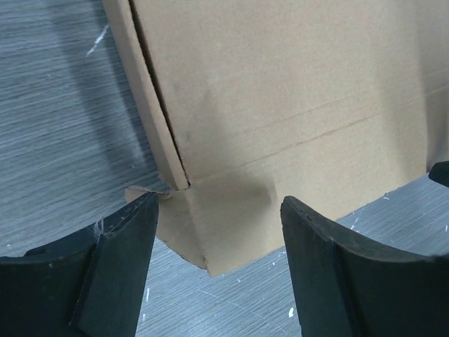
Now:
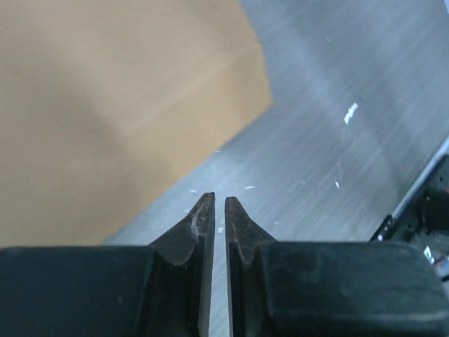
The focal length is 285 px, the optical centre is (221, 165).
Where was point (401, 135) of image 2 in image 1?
out of view
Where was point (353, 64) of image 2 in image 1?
out of view
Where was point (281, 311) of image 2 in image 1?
on the gripper
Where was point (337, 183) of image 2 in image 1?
[446, 227]
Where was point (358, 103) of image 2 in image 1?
out of view
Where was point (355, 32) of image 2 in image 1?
out of view
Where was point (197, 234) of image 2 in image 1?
on the gripper
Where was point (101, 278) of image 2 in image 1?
on the gripper
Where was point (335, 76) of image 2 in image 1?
out of view
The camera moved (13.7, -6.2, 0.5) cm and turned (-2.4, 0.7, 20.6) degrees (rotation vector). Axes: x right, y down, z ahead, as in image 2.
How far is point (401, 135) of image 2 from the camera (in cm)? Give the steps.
Match in image 1: out of view, so can't triangulate
Estimated depth ≈ 39.7 cm
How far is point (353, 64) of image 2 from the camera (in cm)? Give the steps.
Match in image 1: out of view, so can't triangulate
Estimated depth ≈ 35.1 cm
